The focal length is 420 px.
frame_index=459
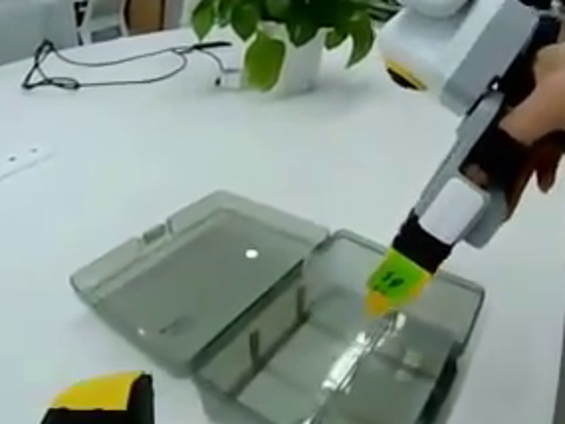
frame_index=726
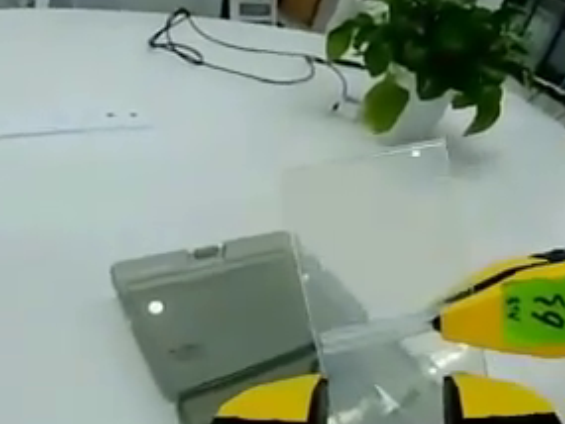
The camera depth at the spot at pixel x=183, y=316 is 27.7 cm.
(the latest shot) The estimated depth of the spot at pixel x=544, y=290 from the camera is 9.3 cm.
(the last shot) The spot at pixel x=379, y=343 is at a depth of 11.8 cm.
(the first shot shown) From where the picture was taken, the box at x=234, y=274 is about 29.1 cm away.
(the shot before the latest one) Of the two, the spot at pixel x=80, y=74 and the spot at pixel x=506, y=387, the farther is the spot at pixel x=80, y=74.
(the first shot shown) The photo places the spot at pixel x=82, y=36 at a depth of 235.2 cm.
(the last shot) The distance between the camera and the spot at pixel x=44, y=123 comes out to 45.3 cm.
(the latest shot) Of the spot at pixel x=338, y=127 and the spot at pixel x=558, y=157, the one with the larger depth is the spot at pixel x=558, y=157.
